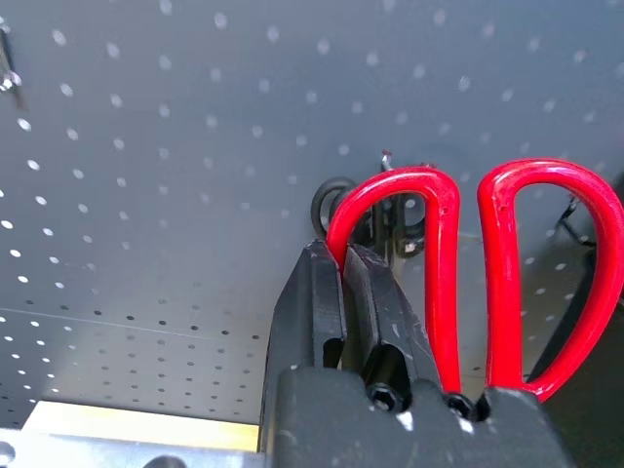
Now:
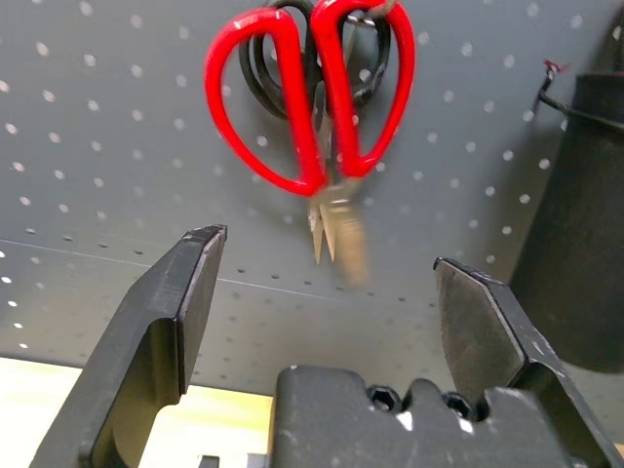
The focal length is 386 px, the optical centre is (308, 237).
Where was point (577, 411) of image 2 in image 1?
on the gripper
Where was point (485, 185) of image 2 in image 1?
hidden
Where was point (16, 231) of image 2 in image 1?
[52, 306]
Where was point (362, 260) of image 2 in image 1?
hidden
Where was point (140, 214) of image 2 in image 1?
[177, 296]
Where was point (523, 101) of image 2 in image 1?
[547, 224]
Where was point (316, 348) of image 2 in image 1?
hidden
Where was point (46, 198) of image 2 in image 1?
[84, 281]
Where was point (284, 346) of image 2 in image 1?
hidden
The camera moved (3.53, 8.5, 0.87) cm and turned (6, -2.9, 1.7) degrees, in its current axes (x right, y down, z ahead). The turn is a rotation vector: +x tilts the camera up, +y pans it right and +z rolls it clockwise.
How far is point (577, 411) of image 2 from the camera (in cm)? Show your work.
Match in image 1: it moves with the camera, so can't triangulate
Depth by eye ≈ 6.9 cm
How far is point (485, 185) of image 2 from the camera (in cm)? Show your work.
Match in image 1: hidden, so can't triangulate
Depth by eye ≈ 23.7 cm
